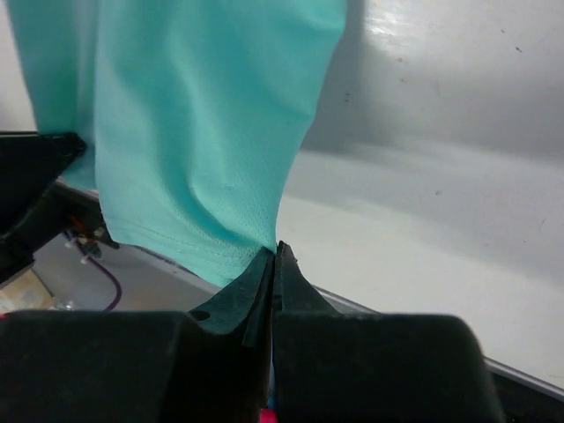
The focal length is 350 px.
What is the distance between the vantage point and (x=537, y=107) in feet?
0.490

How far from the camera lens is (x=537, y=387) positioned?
0.264 metres

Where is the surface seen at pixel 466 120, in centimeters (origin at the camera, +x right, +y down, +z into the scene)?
(8.6, -4.3, 16.6)

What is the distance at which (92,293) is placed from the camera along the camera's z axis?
2.127ft

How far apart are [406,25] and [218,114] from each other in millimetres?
94

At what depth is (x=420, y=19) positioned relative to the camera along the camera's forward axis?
148 mm

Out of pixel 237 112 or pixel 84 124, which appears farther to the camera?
pixel 84 124

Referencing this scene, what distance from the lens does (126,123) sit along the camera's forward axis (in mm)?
186

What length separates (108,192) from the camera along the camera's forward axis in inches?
8.07

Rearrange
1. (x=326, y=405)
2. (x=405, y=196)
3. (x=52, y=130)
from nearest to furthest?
(x=326, y=405) < (x=405, y=196) < (x=52, y=130)

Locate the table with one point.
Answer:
(423,220)

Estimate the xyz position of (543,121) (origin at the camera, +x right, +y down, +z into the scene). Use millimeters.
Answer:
(113, -39, 152)

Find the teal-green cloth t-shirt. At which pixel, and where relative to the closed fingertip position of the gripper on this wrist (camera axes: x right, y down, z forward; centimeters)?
(203, 115), offset (-3.7, -6.5, 2.2)

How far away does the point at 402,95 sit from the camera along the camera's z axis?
0.172 metres

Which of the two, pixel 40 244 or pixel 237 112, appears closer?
pixel 237 112

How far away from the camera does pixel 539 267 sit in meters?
0.199

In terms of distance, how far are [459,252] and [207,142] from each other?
0.166m

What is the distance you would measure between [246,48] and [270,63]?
1.4cm

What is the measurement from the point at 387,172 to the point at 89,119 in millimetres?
200
